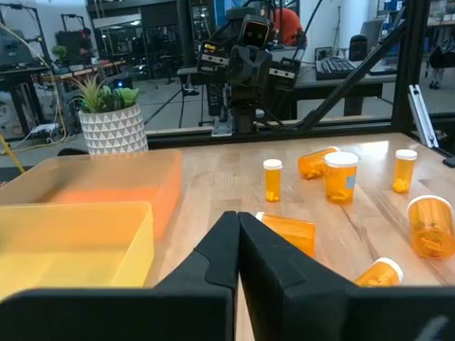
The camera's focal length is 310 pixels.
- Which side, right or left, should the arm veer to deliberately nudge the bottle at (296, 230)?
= right
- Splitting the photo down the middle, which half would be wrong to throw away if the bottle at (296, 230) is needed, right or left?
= right
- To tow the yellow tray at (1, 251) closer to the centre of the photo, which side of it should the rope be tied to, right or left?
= right
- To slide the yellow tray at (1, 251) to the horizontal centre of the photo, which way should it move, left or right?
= right
